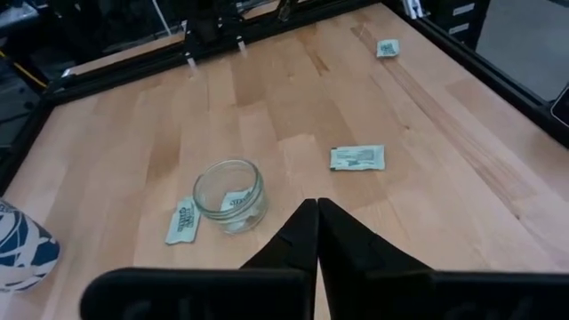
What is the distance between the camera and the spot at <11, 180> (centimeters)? Its depth is about 46.1cm.
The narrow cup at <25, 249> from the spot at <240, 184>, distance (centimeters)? ~23.0cm
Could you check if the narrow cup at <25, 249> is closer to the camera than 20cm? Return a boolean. False
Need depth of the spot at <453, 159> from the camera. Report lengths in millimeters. Estimated at 309mm.
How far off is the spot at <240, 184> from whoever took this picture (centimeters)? Somewhere near 32.8cm.
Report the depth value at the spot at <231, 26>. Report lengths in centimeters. Depth: 58.2cm.
